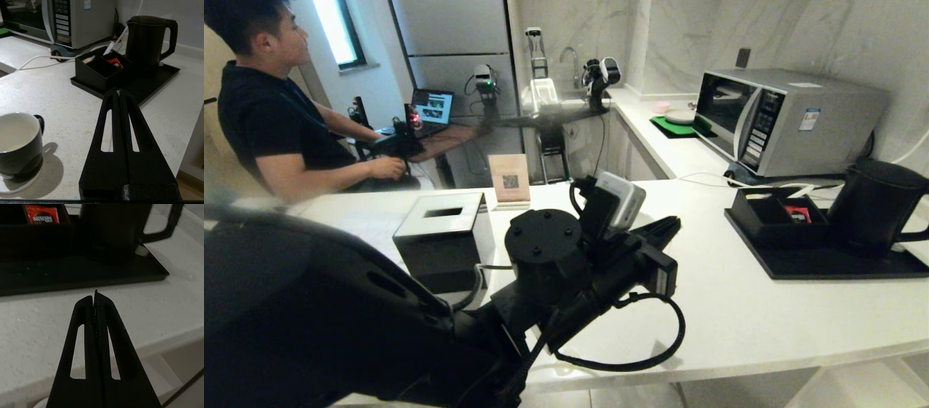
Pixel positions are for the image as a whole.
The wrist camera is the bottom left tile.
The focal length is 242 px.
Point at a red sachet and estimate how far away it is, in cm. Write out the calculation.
Location: (41, 214)
Endpoints: (26, 214), (58, 214)
Size in pixels = 58 - 26 = 32 px
True size ~ 6.2 cm
Distance = focal length * true size / size in pixels = 242 * 6.2 / 32 = 46.9 cm
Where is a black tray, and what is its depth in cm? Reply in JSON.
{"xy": [65, 276], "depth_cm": 42.1}
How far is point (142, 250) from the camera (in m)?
0.48
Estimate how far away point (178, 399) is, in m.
0.83
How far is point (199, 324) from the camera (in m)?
0.40
